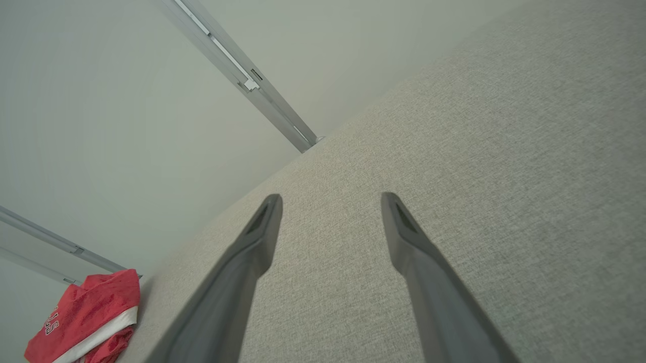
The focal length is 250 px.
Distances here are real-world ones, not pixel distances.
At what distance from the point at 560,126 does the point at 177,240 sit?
1132 mm

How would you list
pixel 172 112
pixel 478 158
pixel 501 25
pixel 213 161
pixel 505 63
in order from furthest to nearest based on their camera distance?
pixel 213 161 > pixel 172 112 > pixel 501 25 > pixel 505 63 > pixel 478 158

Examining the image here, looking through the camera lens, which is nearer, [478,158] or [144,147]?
[478,158]

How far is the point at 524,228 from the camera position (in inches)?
5.98

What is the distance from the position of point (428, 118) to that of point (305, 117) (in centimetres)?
49.8

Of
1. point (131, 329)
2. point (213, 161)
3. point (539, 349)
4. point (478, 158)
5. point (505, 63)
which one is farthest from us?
point (213, 161)

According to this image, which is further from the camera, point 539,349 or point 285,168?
point 285,168

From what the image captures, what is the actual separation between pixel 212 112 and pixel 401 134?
58.5 cm

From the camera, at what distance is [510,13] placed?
32.9cm

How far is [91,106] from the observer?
2.149 ft

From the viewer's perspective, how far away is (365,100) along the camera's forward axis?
2.328 feet

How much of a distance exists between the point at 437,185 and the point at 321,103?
556 mm

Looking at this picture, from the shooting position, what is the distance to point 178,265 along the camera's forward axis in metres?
0.460

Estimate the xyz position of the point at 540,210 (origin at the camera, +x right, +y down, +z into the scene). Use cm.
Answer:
(13.6, 1.9, 15.2)

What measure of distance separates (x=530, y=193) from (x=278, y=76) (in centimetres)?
62.8

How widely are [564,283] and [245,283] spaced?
16.1 centimetres

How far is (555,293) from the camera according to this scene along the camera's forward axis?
0.410ft

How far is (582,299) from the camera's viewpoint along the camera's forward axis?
117 mm

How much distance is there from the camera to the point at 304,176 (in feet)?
1.209

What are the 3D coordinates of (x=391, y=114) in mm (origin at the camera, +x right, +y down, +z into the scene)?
(92, -89, 334)

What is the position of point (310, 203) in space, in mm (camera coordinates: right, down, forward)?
(-16, 28, 307)

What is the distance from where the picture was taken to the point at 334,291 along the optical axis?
20.6 cm

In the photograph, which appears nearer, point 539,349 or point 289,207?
point 539,349
